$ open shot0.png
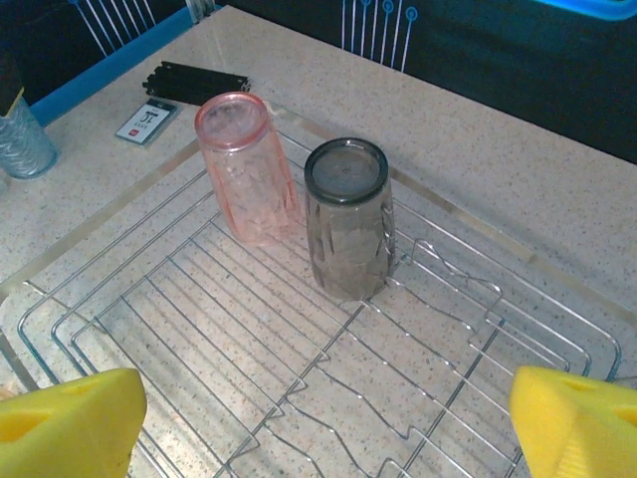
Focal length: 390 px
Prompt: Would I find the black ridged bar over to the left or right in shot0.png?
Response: Left.

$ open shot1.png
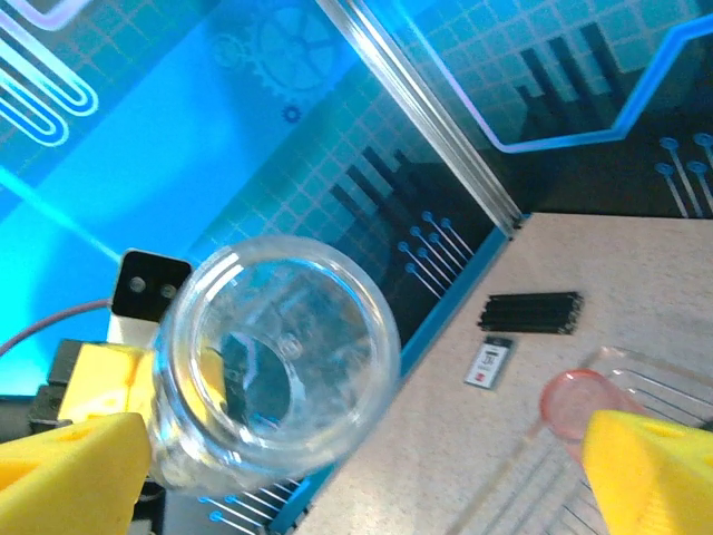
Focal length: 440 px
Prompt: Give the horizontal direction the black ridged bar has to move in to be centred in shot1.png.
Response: Left.

